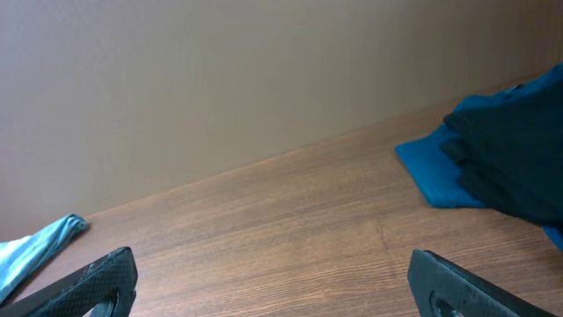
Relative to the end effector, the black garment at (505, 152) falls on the right.
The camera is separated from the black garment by thirty-one centimetres.
